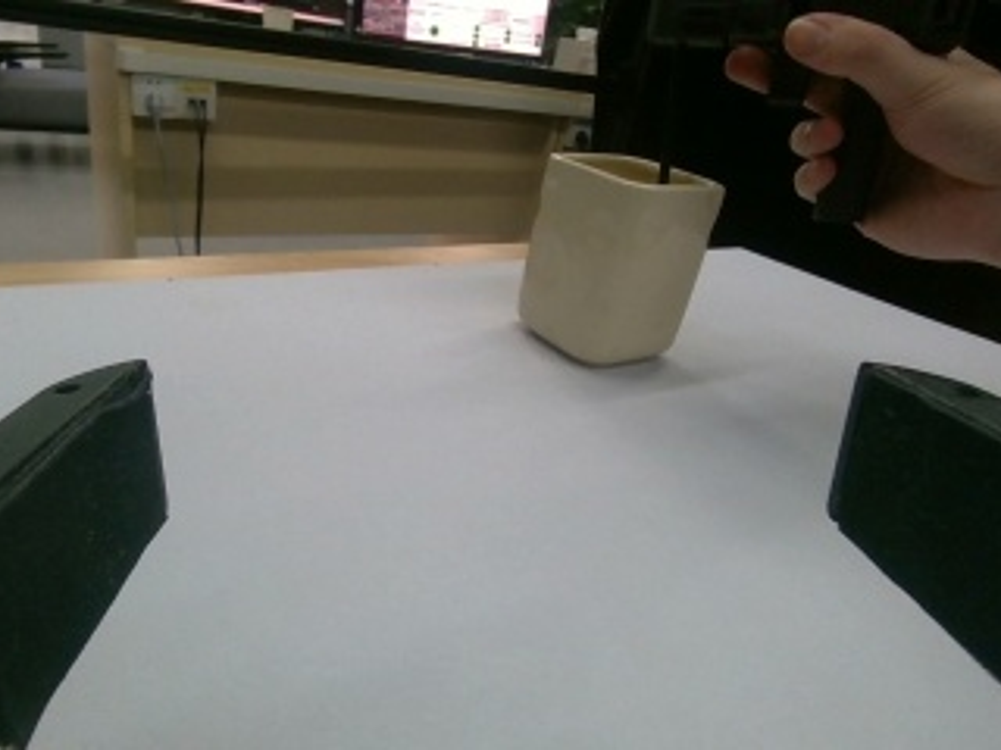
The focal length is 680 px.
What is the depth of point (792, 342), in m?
0.491
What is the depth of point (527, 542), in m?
0.250
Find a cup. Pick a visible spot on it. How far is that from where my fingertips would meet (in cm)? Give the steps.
Where the fingertips would meet: pixel (483, 420), depth ≈ 11.4 cm
Cup: pixel (620, 232), depth ≈ 35.5 cm
Ahead = object depth - fingertip depth = 35.5 - 11.4 = 24.1 cm
Right of the fingertips ≈ 9.3 cm
Down from the fingertips ≈ -8.2 cm
Distance = √(ahead² + right² + down²) = √(24.1² + 9.3² + (-8.2)²) = 27.1 cm
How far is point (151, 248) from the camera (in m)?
1.576
